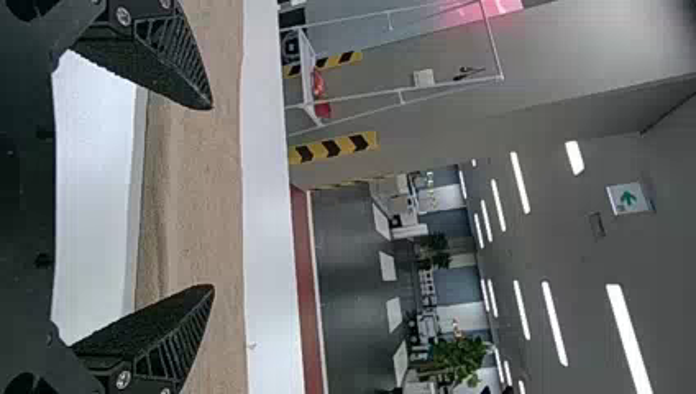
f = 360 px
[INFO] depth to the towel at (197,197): 0.40 meters
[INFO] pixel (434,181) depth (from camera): 11.10 meters
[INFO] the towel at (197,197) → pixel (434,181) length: 11.04 meters
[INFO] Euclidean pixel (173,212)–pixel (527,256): 7.25 meters
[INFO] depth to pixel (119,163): 0.31 meters
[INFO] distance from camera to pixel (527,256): 6.63 meters
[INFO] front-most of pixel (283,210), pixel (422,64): pixel (283,210)
